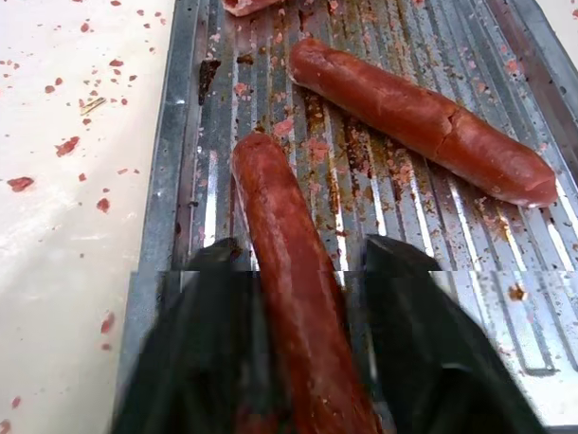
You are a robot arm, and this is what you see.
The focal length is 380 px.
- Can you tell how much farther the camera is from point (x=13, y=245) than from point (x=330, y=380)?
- 0.040 meters.
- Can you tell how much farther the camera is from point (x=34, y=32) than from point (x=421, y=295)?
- 0.075 meters.
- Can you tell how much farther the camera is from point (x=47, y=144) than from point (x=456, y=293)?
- 0.025 meters.
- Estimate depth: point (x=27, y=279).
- 0.106 meters.
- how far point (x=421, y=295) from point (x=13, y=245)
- 0.114 meters.
